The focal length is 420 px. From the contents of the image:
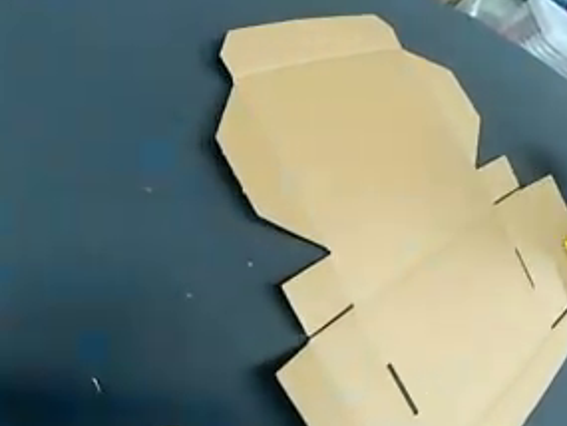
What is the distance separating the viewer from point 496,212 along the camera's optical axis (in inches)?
14.02

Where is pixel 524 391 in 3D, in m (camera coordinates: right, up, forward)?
(0.211, -0.151, 0.300)

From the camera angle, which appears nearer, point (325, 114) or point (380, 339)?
point (380, 339)

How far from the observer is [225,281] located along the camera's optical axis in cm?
24.4

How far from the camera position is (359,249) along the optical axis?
11.16 inches

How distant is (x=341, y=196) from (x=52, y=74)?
22.3cm

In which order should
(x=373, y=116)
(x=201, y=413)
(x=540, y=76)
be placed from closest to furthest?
(x=201, y=413) → (x=373, y=116) → (x=540, y=76)

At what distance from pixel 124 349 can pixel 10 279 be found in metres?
0.078

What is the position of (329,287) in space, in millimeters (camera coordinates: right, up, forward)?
(29, -48, 265)

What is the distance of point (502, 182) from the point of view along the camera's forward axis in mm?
376

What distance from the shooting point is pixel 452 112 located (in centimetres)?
38.0

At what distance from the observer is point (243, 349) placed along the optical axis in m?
0.233

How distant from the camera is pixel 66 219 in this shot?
22.2 cm

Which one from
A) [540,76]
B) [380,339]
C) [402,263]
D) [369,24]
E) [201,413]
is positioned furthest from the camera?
[540,76]

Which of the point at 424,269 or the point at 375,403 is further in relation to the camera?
the point at 424,269

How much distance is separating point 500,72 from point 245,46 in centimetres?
33.4

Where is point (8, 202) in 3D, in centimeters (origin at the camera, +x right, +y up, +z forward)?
(-16.3, 1.4, 21.2)

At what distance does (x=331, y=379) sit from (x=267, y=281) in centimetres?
7.2

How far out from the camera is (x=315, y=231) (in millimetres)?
275

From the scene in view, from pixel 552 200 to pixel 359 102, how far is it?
260 millimetres

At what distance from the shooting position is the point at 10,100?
0.232 m

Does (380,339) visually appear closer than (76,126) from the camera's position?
No

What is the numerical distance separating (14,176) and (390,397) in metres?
0.280
